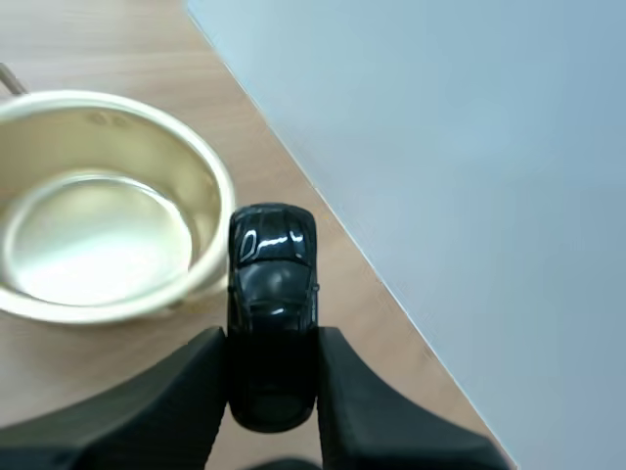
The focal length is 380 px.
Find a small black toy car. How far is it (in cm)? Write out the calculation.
Pixel: (272, 313)
Opposite edges: (271, 432), (274, 204)
Span in the image = √((274 − 271)² + (432 − 204)²) = 228 px
Actual span ≈ 6.7 cm
Distance = focal length × actual span ÷ span in the image = 380 × 6.7 ÷ 228 = 11.2 cm
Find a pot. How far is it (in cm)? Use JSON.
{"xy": [99, 201], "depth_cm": 28.8}
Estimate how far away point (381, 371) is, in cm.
33.0
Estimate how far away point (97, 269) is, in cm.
26.6
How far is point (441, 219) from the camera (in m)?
0.30
